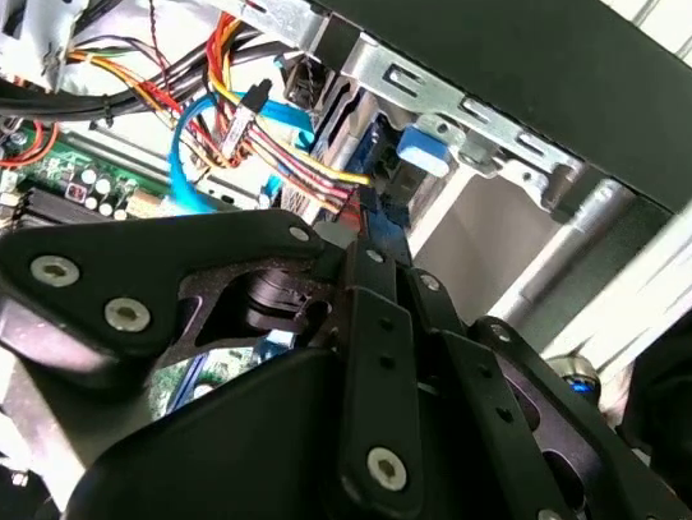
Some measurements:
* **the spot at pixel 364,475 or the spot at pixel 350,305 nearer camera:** the spot at pixel 364,475
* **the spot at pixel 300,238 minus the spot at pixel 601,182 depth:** -4.9cm
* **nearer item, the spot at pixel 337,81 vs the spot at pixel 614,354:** the spot at pixel 337,81
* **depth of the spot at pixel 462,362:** 9.5cm
